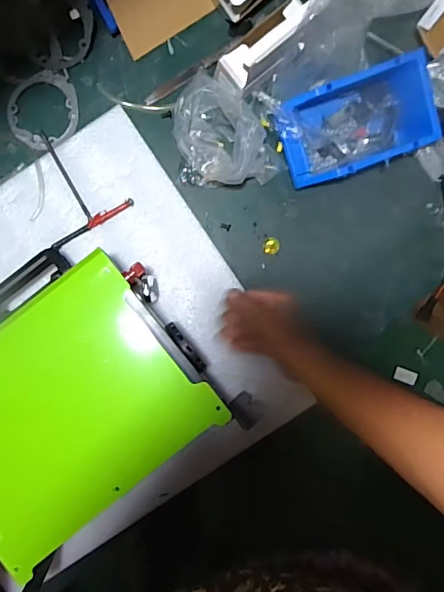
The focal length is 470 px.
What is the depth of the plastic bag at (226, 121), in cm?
62.1
